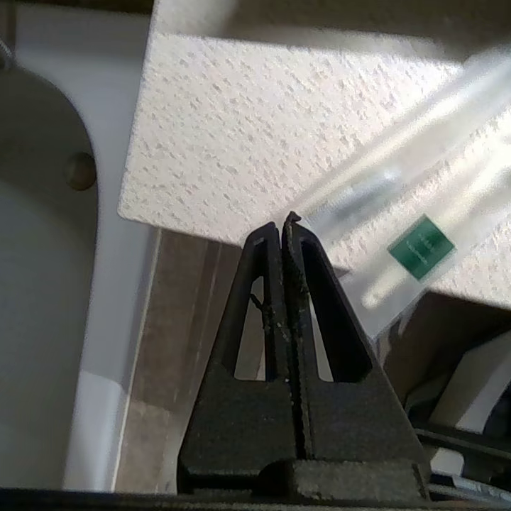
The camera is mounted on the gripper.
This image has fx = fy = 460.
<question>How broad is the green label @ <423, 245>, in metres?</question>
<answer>It's about 0.028 m across.</answer>
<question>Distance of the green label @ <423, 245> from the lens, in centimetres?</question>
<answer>It's about 25.6 cm away.</answer>
